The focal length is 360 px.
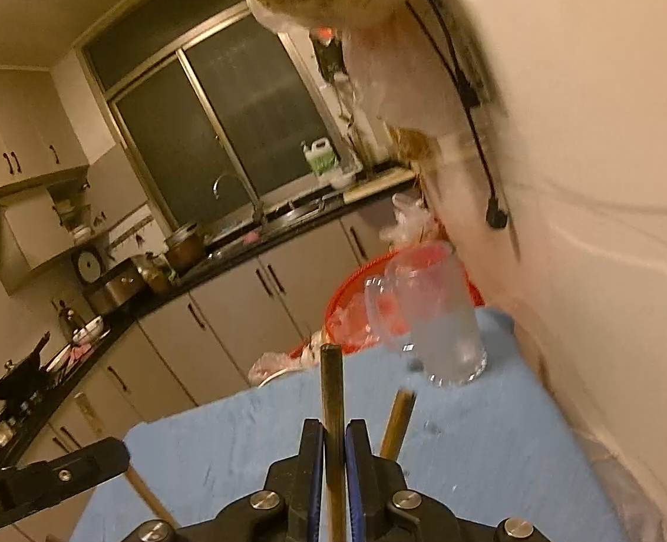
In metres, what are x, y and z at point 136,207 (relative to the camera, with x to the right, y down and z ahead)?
(-1.168, -0.425, 1.938)

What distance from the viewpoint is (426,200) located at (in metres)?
1.290

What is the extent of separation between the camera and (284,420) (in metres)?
0.451

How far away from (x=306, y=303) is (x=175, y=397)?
83.9 centimetres

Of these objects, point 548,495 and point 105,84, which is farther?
point 105,84

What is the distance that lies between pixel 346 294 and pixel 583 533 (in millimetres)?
739

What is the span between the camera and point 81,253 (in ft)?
5.965

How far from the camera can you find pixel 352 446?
10.0 cm

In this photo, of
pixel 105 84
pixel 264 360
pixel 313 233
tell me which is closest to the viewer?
pixel 264 360

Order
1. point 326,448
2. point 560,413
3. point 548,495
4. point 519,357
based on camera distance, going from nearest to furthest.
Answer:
1. point 326,448
2. point 548,495
3. point 560,413
4. point 519,357

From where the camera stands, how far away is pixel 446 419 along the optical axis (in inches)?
13.42

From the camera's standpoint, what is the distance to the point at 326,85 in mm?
1720

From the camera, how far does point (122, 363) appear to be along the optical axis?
136.9 centimetres

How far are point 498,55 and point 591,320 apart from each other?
1.099 ft

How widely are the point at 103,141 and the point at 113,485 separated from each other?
2074 mm

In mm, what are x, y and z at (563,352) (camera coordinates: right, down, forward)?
(365, 112, 478)

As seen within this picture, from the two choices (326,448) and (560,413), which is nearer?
(326,448)

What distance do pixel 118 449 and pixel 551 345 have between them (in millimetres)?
614

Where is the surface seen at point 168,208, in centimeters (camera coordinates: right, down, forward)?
(-99.9, -41.3, 204.8)

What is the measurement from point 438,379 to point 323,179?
5.305 ft

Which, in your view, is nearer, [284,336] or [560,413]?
[560,413]

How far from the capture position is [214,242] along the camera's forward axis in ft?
6.503

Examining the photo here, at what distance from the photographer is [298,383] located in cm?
51.9
